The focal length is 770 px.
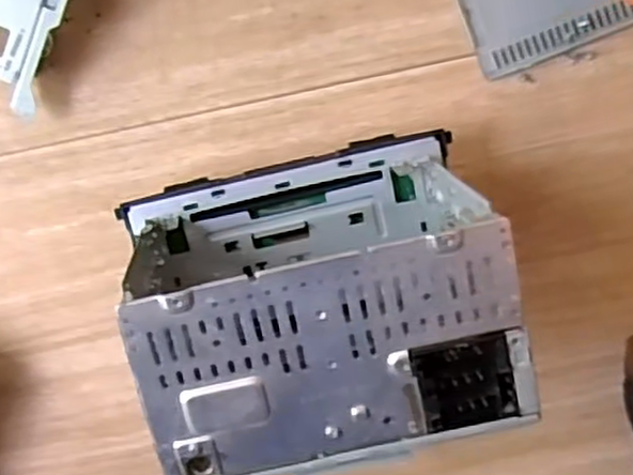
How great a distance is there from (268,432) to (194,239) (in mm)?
170

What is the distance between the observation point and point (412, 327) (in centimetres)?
35.5

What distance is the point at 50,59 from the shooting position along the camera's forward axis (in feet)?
1.65

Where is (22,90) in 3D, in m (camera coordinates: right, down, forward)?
(-0.195, -0.098, 0.487)

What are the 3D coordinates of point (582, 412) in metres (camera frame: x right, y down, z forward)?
(0.185, 0.123, 0.583)

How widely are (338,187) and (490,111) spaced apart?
0.407 ft

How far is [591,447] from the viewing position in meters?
0.58

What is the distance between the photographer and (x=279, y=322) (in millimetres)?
349

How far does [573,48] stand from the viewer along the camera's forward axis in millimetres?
534

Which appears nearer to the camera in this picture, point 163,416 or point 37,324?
point 163,416

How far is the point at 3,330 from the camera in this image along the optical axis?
542mm

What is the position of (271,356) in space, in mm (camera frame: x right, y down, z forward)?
(-21, 54, 352)

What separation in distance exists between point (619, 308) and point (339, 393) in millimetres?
296

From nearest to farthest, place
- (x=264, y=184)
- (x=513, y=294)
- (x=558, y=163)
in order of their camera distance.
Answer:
(x=513, y=294), (x=264, y=184), (x=558, y=163)

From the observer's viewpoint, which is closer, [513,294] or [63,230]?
[513,294]

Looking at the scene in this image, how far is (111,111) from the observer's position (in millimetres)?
520

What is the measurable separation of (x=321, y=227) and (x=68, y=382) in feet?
0.73

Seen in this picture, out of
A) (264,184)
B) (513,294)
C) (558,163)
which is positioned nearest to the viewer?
(513,294)

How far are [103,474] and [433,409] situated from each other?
0.30 metres

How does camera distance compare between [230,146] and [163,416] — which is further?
[230,146]

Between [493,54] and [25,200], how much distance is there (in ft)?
1.12

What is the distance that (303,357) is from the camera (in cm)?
35.5

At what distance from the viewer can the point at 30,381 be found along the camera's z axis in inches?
21.65
